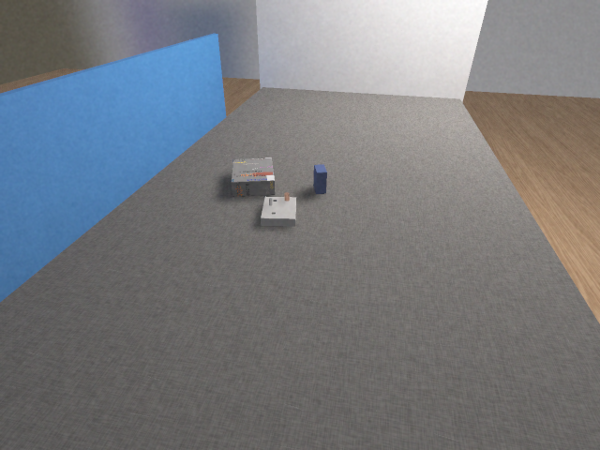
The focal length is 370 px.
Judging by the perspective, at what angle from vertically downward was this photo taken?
About 57°.

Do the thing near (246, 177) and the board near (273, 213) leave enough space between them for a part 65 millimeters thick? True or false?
False.

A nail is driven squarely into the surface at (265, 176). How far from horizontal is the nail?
About 88°.

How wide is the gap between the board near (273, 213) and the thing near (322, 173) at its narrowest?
About 58 millimeters.

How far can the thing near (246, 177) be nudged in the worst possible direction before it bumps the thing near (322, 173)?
About 86 millimeters.

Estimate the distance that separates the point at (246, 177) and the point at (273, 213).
About 126 millimeters.

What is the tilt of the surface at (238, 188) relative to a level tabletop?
About 90°.

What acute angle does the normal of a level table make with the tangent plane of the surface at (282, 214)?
About 88°.

